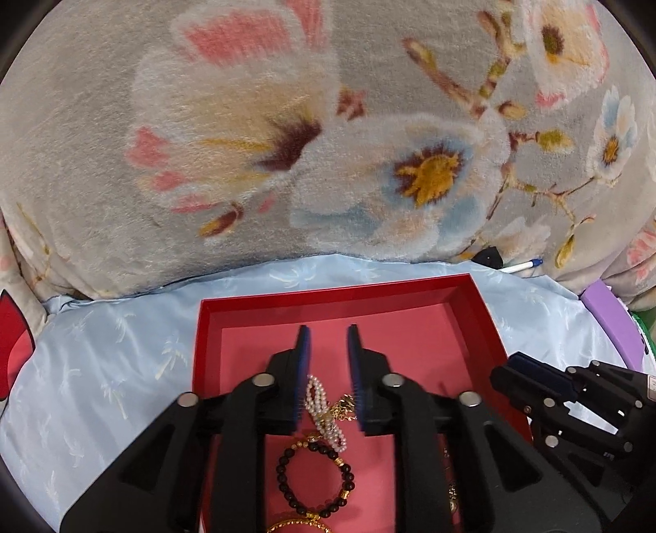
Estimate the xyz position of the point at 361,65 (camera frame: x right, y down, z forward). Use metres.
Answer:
(0.022, -0.131, 0.125)

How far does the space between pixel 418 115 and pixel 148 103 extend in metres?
0.200

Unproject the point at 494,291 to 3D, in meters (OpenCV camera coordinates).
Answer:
(0.212, 0.033, 0.270)

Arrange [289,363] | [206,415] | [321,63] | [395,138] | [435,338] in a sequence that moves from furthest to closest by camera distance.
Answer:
1. [435,338]
2. [395,138]
3. [321,63]
4. [289,363]
5. [206,415]

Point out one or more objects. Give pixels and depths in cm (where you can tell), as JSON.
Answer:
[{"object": "pearl bracelet", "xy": [322, 410]}, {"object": "red box", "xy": [336, 297], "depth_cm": 20.7}, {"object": "dark bead bracelet", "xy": [315, 480]}, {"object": "grey floral blanket", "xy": [328, 143], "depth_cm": 17.3}]

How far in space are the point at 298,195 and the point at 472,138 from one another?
16.2cm

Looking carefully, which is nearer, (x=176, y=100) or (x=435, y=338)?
(x=176, y=100)

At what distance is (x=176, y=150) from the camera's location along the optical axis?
0.506 feet

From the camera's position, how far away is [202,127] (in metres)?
0.146

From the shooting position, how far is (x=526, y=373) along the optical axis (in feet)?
0.367

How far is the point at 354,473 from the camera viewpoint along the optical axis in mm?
144

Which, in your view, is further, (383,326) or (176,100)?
(383,326)

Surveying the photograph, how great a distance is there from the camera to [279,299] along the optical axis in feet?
0.651

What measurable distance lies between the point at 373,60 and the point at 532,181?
226 mm

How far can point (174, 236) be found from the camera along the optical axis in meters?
0.223

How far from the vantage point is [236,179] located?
18.8cm

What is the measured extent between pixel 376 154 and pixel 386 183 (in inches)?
1.24

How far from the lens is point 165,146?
149 mm
